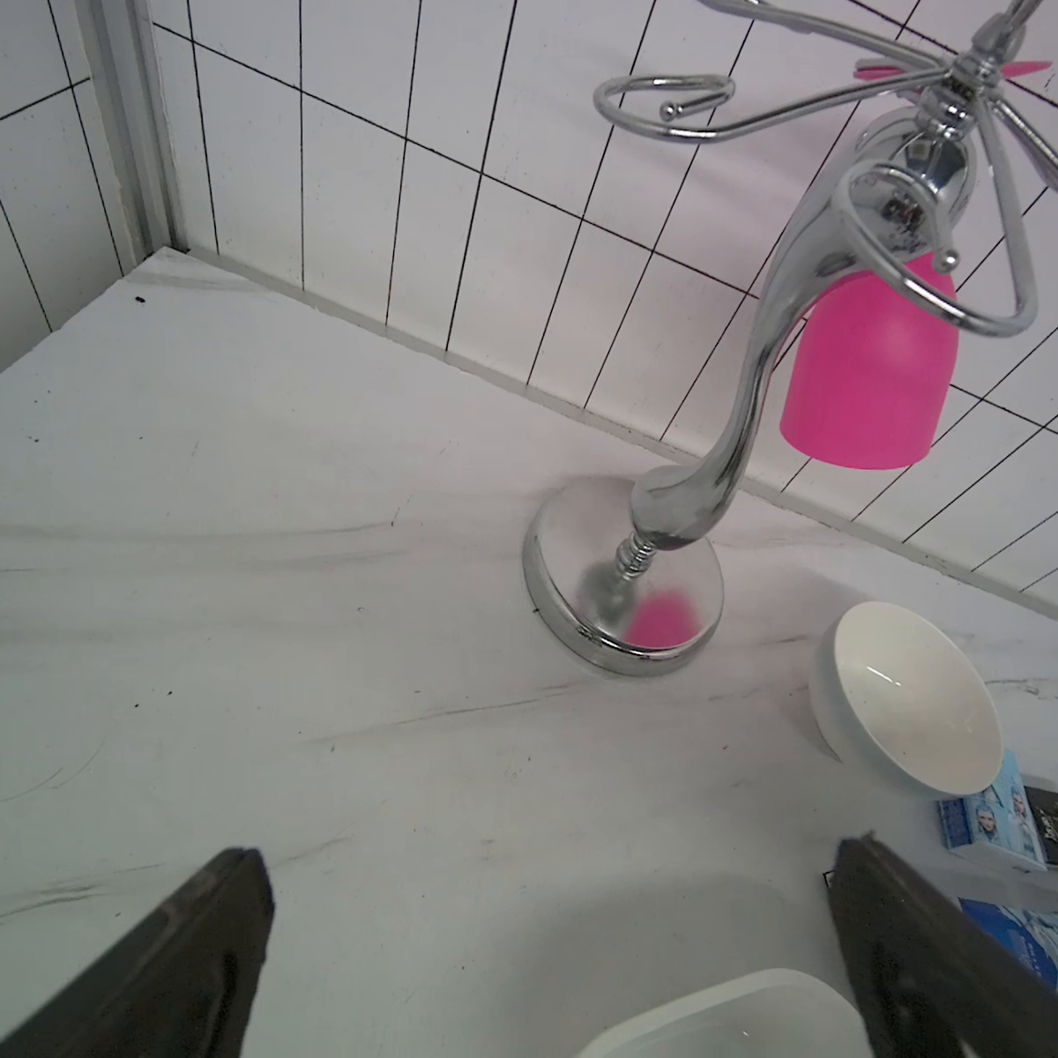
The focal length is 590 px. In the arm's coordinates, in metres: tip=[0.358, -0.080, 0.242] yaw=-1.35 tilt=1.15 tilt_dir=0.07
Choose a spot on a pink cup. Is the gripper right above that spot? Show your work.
Pink cup: pixel (877, 354)
Spot straight below the gripper: (367, 964)
Gap right in the picture ~ 0.187 m
Gap up in the picture ~ 0.225 m
Picture right, in the arm's axes = (cos(yaw), sin(yaw)) = (cos(-1.35), sin(-1.35)) = (0.219, -0.976)
Picture up, in the arm's axes = (-sin(yaw), cos(yaw)) = (0.976, 0.219)
Move = gap right * picture right + gap up * picture up = 0.187 * (0.219, -0.976) + 0.225 * (0.976, 0.219) = (0.261, -0.133) m
New position = tip + move = (0.358, -0.080) + (0.261, -0.133) = (0.619, -0.213) m
Distance to move = sqrt(0.261**2 + (-0.133)**2) = 0.293 m
Lined up (within 0.02 m)? 0.293 >= 0.02, so no
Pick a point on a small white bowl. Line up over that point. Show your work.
Small white bowl: pixel (901, 703)
Spot straight below the gripper: (367, 964)
Gap right in the picture ~ 0.337 m
Gap up in the picture ~ 0.145 m
Picture right, in the arm's axes = (cos(yaw), sin(yaw)) = (cos(-1.35), sin(-1.35)) = (0.219, -0.976)
Picture up, in the arm's axes = (-sin(yaw), cos(yaw)) = (0.976, 0.219)
Move = gap right * picture right + gap up * picture up = 0.337 * (0.219, -0.976) + 0.145 * (0.976, 0.219) = (0.215, -0.297) m
New position = tip + move = (0.358, -0.080) + (0.215, -0.297) = (0.573, -0.377) m
Distance to move = sqrt(0.215**2 + (-0.297)**2) = 0.367 m
Lined up to begin with (within 0.02 m)? 0.367 >= 0.02, so no
